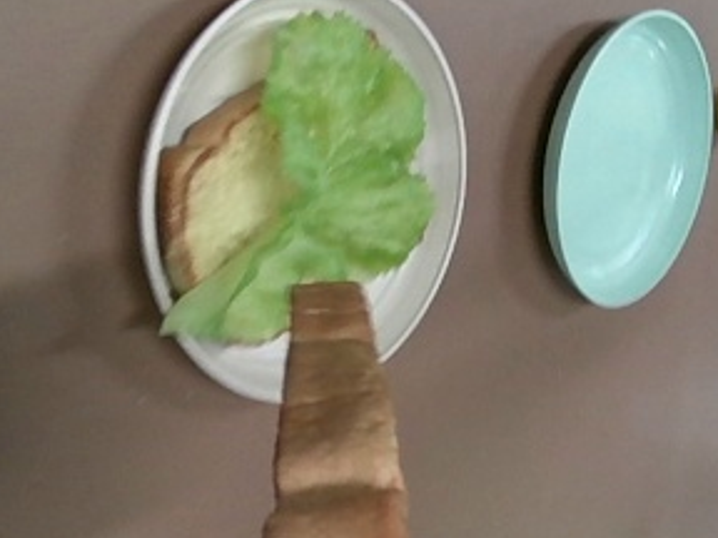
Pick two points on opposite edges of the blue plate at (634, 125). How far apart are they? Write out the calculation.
Actual size ≈ 19.9 cm
Opposite edges: (603, 305), (652, 10)
Apparent size = √((652 − 603)² + (305 − 10)²) = 299 px
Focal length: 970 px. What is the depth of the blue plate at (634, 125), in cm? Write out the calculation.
Distance from the camera = focal length × actual size / apparent size = 970 × 19.9 / 299 = 64.6 cm
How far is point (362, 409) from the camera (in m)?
0.161
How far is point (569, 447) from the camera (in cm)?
74.8
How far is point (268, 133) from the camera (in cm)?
42.2
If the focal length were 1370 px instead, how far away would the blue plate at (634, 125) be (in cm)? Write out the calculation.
Distance from the camera = focal length × actual size / apparent size = 1370 × 19.9 / 299 = 91.2 cm
